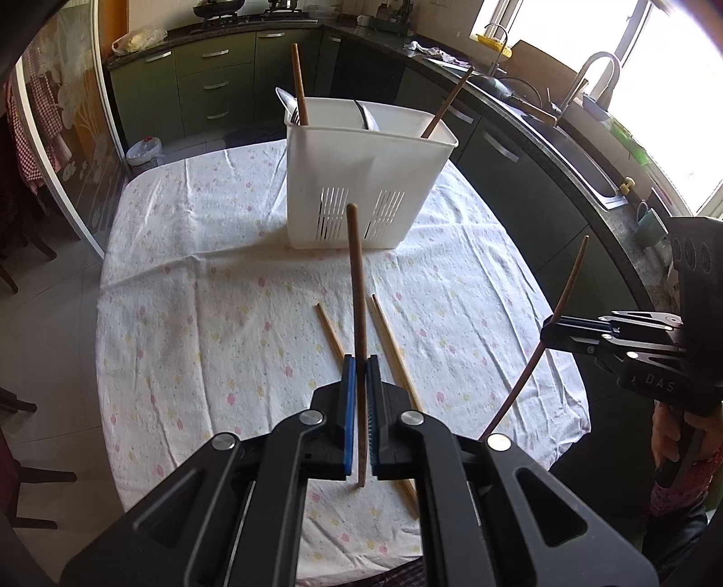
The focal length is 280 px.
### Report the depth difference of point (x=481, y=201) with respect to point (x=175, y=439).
24.5 centimeters.

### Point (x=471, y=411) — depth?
25.9 centimeters.

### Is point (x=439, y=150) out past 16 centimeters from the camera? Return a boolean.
True

